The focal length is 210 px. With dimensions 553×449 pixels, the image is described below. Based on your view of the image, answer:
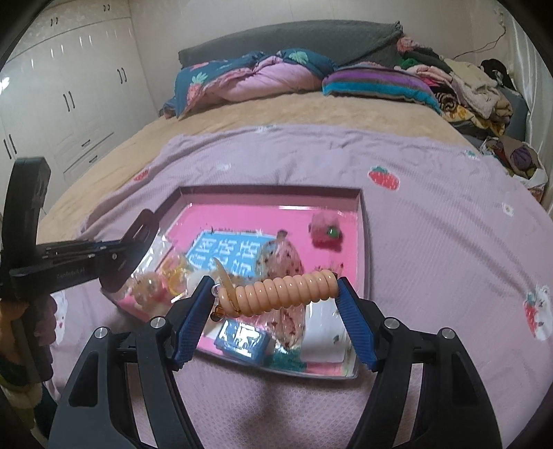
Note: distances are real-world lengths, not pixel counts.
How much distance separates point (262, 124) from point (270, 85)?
563 mm

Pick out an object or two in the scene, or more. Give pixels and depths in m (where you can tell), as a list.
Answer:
- quilt [249,79]: 0.981 m
- peach spiral hair tie [287,290]
- purple strawberry blanket [449,242]: 0.205 m

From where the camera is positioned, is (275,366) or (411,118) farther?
(411,118)

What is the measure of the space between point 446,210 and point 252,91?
1.13m

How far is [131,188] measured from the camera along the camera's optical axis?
43.2cm

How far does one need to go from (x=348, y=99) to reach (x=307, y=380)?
1027mm

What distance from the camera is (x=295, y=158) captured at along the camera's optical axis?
1.338 feet

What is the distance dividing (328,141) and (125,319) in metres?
0.51

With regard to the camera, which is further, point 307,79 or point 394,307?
point 307,79

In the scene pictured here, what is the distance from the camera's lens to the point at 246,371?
0.512ft

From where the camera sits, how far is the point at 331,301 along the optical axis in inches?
6.63

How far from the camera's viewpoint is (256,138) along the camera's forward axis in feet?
1.68

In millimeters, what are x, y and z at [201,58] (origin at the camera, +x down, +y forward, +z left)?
(-1697, 1533, 738)

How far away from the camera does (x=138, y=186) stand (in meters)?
0.45

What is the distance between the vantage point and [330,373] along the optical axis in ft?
0.47

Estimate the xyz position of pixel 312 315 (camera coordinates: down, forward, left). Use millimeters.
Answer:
(73, 162, -31)

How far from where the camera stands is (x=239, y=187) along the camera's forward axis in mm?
317

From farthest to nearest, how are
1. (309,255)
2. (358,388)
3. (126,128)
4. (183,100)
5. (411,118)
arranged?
(126,128)
(183,100)
(411,118)
(309,255)
(358,388)
